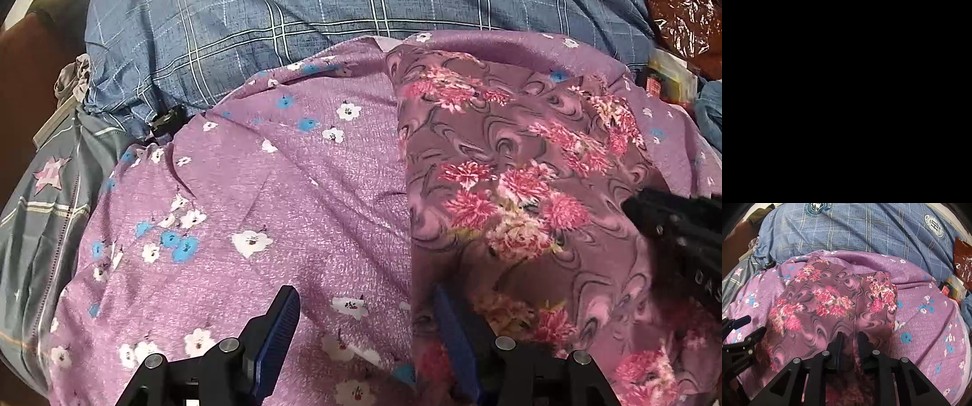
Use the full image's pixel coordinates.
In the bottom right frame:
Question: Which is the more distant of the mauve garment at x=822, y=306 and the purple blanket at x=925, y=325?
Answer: The purple blanket

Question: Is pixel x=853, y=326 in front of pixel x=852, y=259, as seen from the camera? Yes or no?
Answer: Yes

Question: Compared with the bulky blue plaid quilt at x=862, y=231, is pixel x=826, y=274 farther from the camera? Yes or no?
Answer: No

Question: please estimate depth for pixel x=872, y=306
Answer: 15.9 cm

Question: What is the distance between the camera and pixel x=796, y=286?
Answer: 16.9 cm

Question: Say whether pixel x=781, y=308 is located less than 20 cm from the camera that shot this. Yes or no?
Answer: Yes

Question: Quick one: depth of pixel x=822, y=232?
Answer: 29.8 cm

